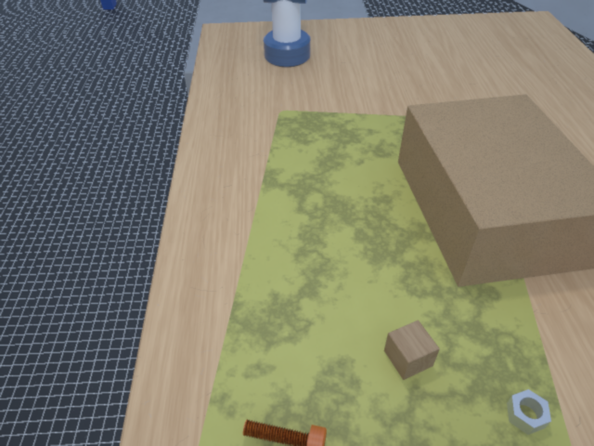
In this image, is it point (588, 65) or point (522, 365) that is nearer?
point (522, 365)

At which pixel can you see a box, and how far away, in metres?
[499, 189], 0.428 metres

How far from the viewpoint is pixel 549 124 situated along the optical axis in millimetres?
498

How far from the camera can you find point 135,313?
4.766 ft

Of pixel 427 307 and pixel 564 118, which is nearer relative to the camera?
pixel 427 307

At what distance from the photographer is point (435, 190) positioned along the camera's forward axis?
0.476 meters

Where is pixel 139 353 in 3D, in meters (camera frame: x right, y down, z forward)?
(-0.134, 0.111, 0.408)

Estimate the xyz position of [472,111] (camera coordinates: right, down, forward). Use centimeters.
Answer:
(19.0, -12.0, 51.5)

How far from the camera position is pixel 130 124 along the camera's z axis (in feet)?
7.107

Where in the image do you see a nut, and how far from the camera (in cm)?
(535,405), 36.4 cm

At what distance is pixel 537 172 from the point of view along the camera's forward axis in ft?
1.454

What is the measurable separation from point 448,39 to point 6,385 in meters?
1.377

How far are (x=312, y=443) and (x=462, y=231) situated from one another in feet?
0.725

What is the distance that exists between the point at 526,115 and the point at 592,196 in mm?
129

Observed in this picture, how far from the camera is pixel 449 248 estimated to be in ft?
1.505

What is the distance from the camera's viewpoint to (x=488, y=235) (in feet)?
1.319

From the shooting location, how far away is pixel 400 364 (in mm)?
381

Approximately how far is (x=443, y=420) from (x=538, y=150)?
27.3cm

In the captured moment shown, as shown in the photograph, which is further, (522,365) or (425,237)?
(425,237)
